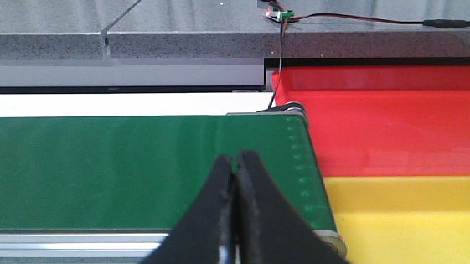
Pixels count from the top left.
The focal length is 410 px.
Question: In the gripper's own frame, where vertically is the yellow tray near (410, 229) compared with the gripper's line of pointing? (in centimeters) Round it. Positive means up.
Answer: -18

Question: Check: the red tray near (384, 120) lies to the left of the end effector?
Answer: no

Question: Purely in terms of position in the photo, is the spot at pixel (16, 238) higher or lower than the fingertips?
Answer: lower

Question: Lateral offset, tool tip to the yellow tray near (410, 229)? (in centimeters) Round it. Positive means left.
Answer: -15

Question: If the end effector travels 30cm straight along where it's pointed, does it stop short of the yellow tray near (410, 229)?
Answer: no

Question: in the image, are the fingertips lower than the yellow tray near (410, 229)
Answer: no

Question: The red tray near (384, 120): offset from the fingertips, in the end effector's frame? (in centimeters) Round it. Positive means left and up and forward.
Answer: -19, -17, 37

